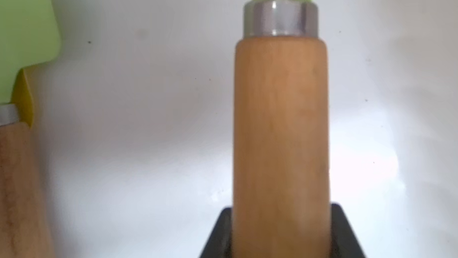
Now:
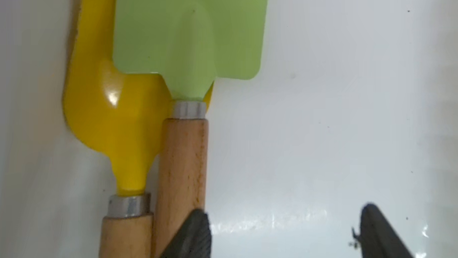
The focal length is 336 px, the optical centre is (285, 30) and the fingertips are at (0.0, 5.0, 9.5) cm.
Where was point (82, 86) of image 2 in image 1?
out of view
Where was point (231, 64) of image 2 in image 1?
[29, 49]
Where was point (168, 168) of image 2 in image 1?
out of view
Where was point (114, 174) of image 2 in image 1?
out of view
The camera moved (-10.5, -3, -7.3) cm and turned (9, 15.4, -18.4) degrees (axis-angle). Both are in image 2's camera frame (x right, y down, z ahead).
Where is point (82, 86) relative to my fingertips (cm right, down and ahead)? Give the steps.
Same point in image 1: out of view, so can't triangulate
Depth by eye ≈ 13.8 cm
Right of the camera ≈ -8.3 cm
Down from the camera ≈ 2.1 cm
From the fingertips = (right, down, depth) - fingertips = (-8.3, 2.1, 13.8) - (0.0, 5.0, 9.5) = (-8.3, -2.9, 4.3) cm
Would the fingertips close on that exact spot? no
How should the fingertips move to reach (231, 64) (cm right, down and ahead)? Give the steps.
Same point in image 1: (29, 49)
Lens distortion: small
Without the rotation = (29, 49) rotated by (-9, -15.4, 18.4) degrees = (-155, -10)
Disparity in x = -155 - 231 = -386 px
Pixels from centre = -155 - 285 = -440 px
Depth = (focal length × move right - pixels from centre × move ahead) / disparity = (336 × (-10.5) - (-440) × (-7.3)) / (-386) = (-3528 - 3212) / (-386) = -6740 / (-386) = 17.5 cm
Right of the camera ≈ -2.8 cm
Down from the camera ≈ 1.6 cm
From the fingertips = (right, down, depth) - fingertips = (-2.8, 1.6, 17.5) - (0.0, 5.0, 9.5) = (-2.8, -3.4, 8.0) cm
Would the fingertips close on that exact spot? no
